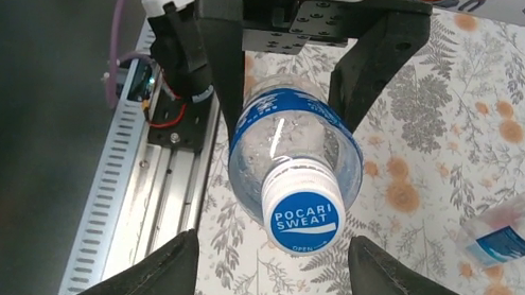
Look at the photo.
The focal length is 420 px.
Along the horizontal axis, is the blue-and-white printed cap seen at (302, 218) left of the end effector? Answer yes or no.
No
Left or right: in which direction does the slim bottle seen at (519, 236) need to move to be horizontally centred, with the camera kept still?
Left
After the gripper moves 0.2 m in its pointing direction, are the fingertips beyond the point level with the slim bottle seen at (519, 236)? Answer yes or no.
Yes
With the slim bottle seen at (519, 236) as the destination, does the blue-and-white printed cap seen at (302, 218) travel closer to the camera or farther from the camera?
Farther
